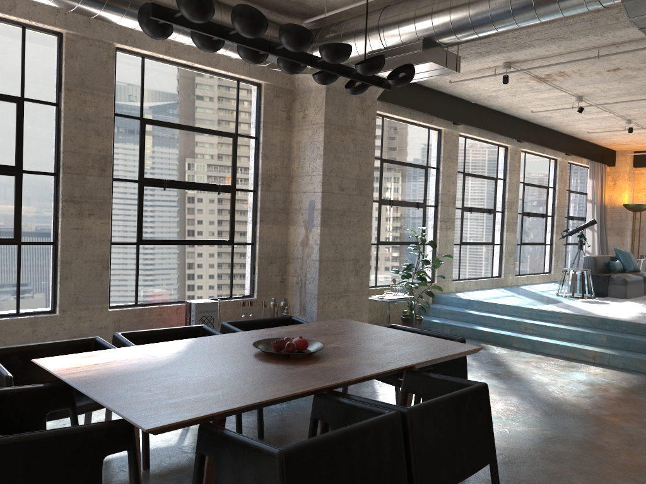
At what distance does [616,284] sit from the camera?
956 cm

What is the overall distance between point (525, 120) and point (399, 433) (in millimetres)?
9499

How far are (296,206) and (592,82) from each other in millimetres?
4569

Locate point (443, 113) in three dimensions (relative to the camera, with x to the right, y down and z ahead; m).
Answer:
(1.89, -2.01, 8.75)

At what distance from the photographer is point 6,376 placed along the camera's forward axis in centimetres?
288

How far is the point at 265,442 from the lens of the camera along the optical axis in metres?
3.90

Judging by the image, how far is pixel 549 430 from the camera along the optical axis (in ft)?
14.3

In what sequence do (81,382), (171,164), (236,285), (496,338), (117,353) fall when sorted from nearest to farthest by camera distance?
(81,382) < (117,353) < (171,164) < (236,285) < (496,338)

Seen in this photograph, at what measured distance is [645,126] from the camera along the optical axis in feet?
35.5

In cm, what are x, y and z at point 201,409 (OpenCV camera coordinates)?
(-50, 69, 231)

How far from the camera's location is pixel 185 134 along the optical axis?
5.94 m

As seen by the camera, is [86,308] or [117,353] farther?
[86,308]

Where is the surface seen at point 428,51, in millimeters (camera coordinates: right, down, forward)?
(954, -1718, 5053)

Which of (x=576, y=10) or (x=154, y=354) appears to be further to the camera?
(x=576, y=10)

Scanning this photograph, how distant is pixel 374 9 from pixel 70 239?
12.5 ft

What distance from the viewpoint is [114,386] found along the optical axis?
8.45ft

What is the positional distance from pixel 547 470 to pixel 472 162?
706 cm

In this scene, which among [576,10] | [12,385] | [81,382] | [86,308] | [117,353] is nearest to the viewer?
[81,382]

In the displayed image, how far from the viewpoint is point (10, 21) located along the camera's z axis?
15.5 ft

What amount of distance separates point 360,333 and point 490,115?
6905 millimetres

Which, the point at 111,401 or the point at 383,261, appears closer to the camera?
the point at 111,401

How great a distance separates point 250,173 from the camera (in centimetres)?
656

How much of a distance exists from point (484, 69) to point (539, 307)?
11.2 feet
